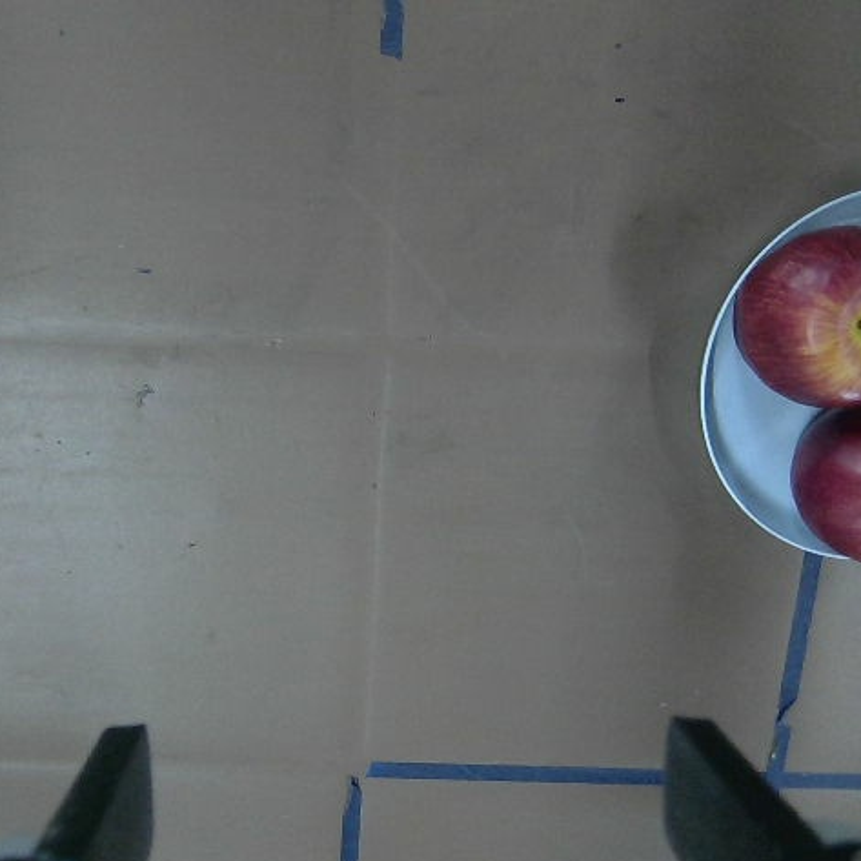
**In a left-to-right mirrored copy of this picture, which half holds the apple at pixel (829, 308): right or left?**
left

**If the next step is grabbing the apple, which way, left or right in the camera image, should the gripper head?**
right

